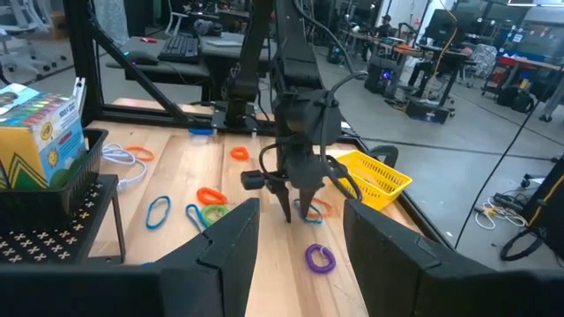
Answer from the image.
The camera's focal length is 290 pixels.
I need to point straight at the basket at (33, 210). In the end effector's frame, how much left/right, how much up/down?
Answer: It's 0.202 metres to the left and 0.058 metres down in the gripper's frame.
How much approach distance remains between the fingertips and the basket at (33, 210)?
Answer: 0.096 metres more.
